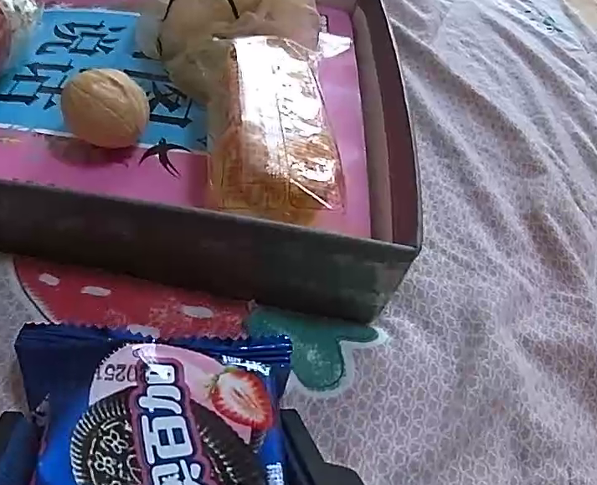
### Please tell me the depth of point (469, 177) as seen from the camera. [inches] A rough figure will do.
Roughly 9in from the viewpoint.

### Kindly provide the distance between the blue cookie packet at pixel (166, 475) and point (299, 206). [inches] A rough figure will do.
It's about 3in.

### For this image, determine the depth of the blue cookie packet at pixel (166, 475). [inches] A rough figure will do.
It's about 3in away.

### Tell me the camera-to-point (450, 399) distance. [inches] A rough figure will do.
6in or so.

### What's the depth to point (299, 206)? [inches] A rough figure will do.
Looks like 6in.

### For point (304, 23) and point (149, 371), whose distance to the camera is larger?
Probably point (304, 23).

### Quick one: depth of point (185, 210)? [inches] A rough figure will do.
About 5in from the camera.

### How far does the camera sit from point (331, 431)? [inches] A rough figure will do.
Around 5in.

